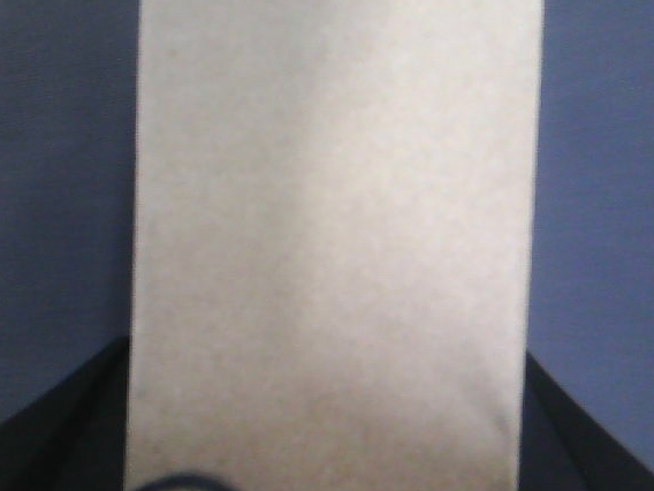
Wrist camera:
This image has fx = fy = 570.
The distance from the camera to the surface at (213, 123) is 86 mm.
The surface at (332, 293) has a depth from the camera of 86 mm.
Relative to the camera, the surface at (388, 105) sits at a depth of 87 mm.
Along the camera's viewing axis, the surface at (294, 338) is 86 mm out.
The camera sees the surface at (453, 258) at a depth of 88 mm.
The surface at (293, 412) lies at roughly 85 mm from the camera.
